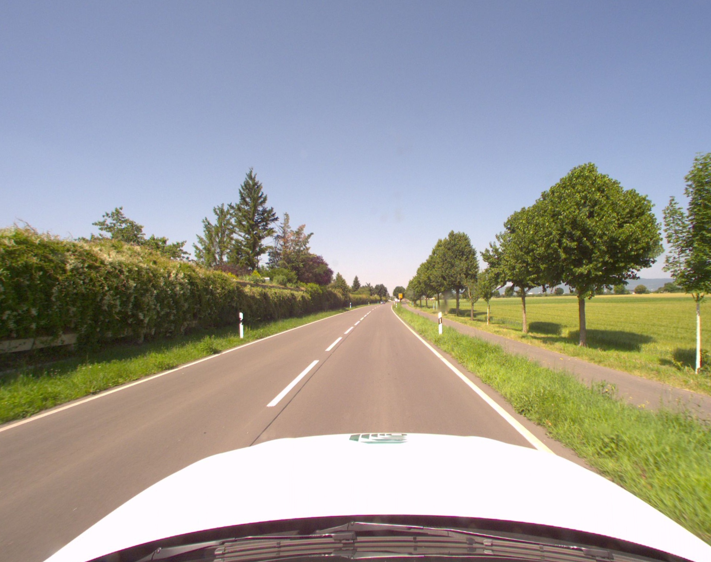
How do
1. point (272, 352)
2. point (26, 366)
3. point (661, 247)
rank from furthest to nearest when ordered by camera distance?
point (661, 247)
point (272, 352)
point (26, 366)

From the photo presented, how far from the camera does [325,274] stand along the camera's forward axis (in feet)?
162

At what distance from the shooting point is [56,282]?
853cm

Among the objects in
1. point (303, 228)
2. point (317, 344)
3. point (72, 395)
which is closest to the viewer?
point (72, 395)

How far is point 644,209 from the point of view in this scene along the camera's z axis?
14459 millimetres

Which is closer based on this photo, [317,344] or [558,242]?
[317,344]

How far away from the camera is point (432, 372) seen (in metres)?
7.28

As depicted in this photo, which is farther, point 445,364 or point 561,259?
point 561,259

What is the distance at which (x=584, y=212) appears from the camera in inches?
562

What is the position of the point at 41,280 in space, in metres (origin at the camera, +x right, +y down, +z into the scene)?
(-6.87, 0.01, 8.17)

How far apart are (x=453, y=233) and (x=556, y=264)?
31903mm

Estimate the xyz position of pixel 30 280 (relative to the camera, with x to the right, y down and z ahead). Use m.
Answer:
(-6.92, 0.00, 7.98)

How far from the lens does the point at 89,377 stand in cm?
696

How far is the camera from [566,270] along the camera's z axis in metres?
15.1

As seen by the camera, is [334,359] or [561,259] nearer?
[334,359]

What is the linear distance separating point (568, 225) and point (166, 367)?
1542 cm

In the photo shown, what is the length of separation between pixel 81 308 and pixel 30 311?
3.99 feet

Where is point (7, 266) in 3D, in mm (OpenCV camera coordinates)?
(-6870, -260, 7423)

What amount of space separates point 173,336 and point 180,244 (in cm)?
1339

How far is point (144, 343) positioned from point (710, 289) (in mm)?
17714

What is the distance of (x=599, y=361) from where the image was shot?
38.3 ft

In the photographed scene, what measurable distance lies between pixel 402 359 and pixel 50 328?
8.39 m

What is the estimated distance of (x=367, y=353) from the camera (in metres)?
10.4
